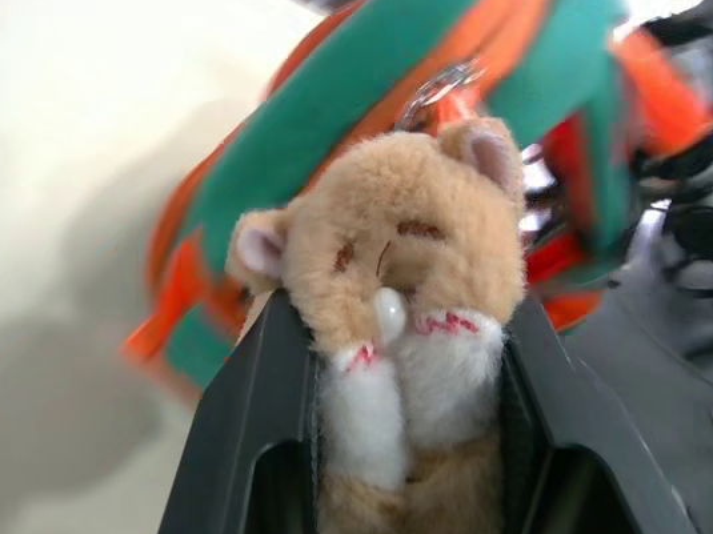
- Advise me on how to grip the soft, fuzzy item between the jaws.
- Hold it with a light but steady squeeze so it doesn't slip or get crushed.
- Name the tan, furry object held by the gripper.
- A plush teddy bear
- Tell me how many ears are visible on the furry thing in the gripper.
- Two ears are visible.
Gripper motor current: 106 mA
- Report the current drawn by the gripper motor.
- The gripper motor is drawing 106 mA.
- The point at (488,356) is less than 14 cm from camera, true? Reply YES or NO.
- YES
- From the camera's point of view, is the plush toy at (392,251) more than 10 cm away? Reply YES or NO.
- NO
